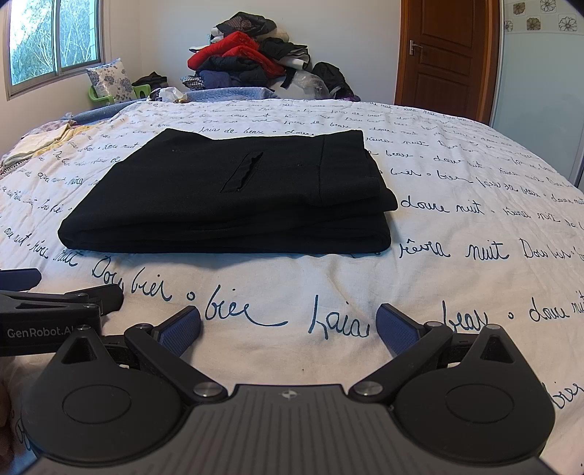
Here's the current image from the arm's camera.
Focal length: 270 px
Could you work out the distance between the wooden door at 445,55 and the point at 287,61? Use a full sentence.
Measured point to point, the wooden door at 445,55 and the point at 287,61 are 138.6 centimeters apart.
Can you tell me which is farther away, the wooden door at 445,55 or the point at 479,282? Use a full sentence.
Depth comparison of the wooden door at 445,55 and the point at 479,282: the farther is the wooden door at 445,55.
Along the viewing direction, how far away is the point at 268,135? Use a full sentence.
Along the camera's viewing axis, the point at 268,135 is 39.3 centimeters out.
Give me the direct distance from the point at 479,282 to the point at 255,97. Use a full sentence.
The vector from the point at 479,282 to the point at 255,97 has a length of 102.7 centimeters.
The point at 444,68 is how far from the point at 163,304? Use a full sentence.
A straight line from the point at 163,304 to the point at 444,68 would be 261.7 centimeters long.
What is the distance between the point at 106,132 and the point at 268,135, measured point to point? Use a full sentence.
As the crow flies, the point at 106,132 to the point at 268,135 is 42.3 centimeters.
